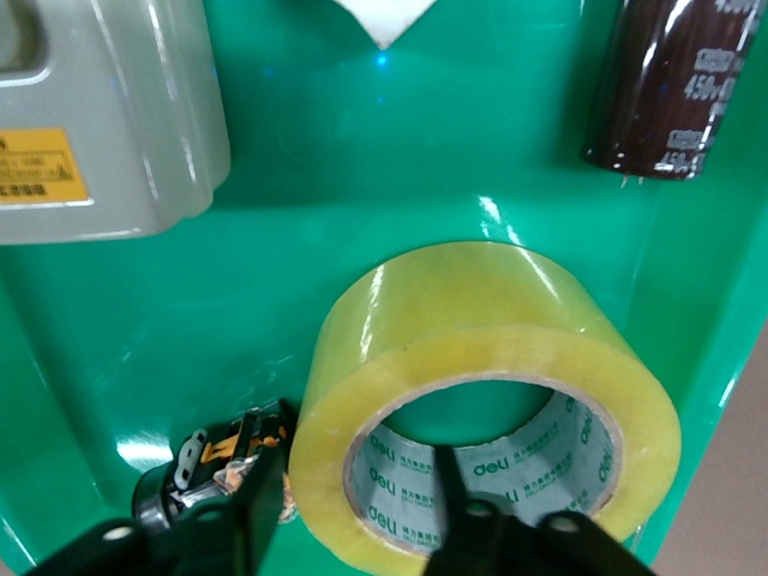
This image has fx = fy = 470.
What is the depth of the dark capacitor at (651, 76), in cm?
10.0
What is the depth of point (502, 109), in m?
0.128
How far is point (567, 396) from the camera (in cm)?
17.3
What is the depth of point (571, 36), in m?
0.119
